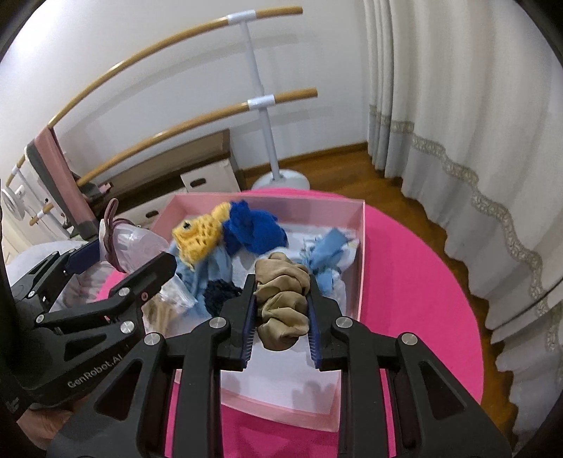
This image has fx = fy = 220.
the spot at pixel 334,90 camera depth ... 132.4 cm.
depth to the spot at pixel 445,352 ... 15.8 cm.
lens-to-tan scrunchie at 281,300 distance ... 8.9 cm.
